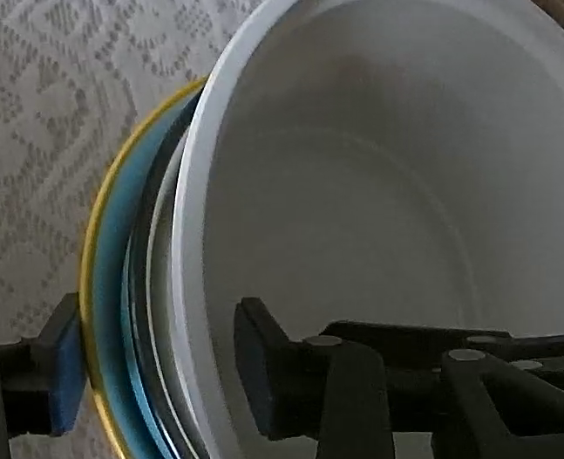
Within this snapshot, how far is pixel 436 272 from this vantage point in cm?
19.5

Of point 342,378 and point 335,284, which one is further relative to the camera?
point 335,284

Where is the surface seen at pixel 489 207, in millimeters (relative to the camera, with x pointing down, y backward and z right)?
(-5, -189, 63)

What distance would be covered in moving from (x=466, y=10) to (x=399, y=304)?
0.280 ft

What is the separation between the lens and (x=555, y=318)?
0.179m

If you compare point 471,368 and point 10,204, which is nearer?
point 471,368

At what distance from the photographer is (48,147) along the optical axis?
0.709 feet

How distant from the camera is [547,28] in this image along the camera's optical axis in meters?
0.153

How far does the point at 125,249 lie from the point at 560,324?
0.127 metres

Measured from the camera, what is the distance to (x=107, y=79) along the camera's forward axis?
237 mm

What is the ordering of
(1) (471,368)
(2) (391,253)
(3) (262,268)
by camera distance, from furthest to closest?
1. (2) (391,253)
2. (3) (262,268)
3. (1) (471,368)

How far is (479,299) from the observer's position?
0.642ft

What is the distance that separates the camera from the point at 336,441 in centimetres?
7.8

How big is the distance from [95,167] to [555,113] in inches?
6.05

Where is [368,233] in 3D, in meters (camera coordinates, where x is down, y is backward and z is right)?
(0.001, -0.186, 0.025)

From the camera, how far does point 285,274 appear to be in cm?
17.1

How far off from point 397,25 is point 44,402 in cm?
11.5

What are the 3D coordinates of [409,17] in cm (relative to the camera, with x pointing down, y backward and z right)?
(-5.0, -15.0, 3.2)

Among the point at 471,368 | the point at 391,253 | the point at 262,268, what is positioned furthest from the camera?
the point at 391,253

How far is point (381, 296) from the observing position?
0.616ft

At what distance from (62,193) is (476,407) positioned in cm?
17.0

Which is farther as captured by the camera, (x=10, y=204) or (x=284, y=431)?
(x=10, y=204)

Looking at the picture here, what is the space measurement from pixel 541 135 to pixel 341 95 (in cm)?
6.0
